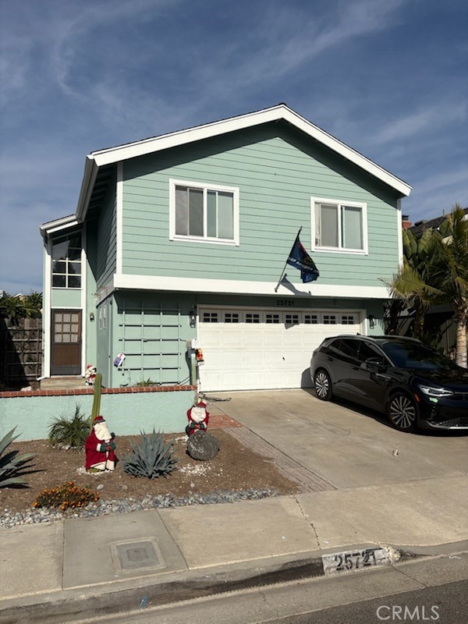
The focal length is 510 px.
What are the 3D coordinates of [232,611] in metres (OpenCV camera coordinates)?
(-0.01, 2.26, 3.83)

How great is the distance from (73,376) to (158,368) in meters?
4.67

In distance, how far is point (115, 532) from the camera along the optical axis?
503 cm

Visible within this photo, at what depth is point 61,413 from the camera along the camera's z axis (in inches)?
327

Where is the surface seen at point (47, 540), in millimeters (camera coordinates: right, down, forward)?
(-1780, 2174, 4836)

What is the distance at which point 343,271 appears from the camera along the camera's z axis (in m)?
13.8

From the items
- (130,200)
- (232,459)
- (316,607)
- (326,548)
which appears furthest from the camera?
(130,200)

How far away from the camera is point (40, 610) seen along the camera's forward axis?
12.1 ft

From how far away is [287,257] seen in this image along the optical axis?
13133 millimetres

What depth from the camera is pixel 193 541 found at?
4820 millimetres

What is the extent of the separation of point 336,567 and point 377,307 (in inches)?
428

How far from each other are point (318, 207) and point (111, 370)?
693cm

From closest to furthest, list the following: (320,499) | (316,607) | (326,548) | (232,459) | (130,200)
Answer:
(316,607) → (326,548) → (320,499) → (232,459) → (130,200)

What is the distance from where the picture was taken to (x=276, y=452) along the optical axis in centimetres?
802

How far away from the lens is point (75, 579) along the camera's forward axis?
403cm

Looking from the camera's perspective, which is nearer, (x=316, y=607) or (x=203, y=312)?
(x=316, y=607)

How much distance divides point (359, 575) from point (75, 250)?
13.9 m

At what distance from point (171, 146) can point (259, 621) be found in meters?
10.3

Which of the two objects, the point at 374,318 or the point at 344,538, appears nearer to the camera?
the point at 344,538

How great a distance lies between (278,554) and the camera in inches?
179

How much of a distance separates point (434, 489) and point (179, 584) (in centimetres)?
398

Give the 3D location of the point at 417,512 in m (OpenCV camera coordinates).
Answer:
(2.10, 2.30, 5.80)

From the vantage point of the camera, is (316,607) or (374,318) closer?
(316,607)
